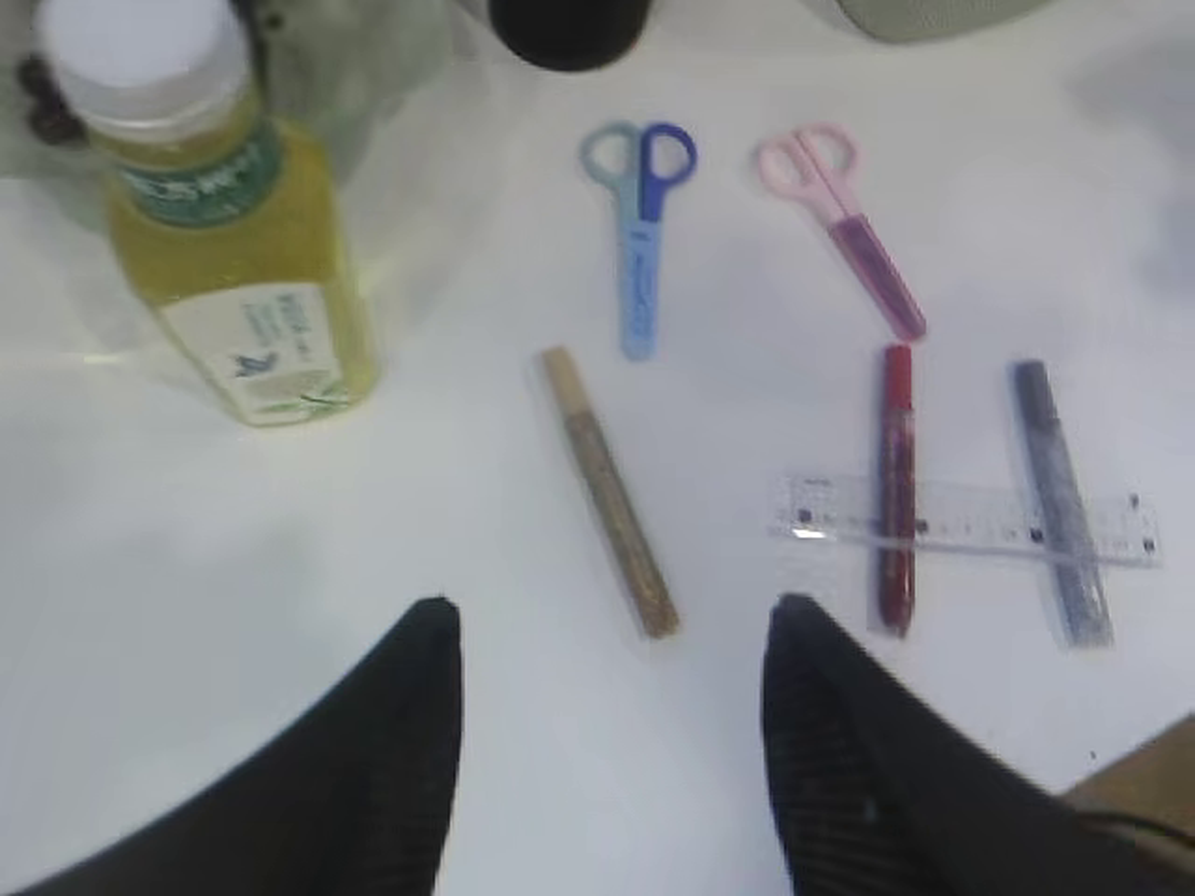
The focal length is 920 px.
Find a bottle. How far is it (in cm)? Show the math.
Pixel: (221, 200)
Opposite edges: (110, 234), (323, 158)
Apparent size = √((323 - 110)² + (234 - 158)²) = 226 px
Physical size ≈ 6.1 cm
Distance from the camera = focal length · physical size / apparent size = 920 · 6.1 / 226 = 24.8 cm
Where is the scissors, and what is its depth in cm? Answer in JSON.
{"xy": [637, 187], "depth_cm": 42.7}
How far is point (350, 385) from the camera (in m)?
0.356
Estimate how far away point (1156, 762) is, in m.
0.377
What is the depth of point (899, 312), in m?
0.420
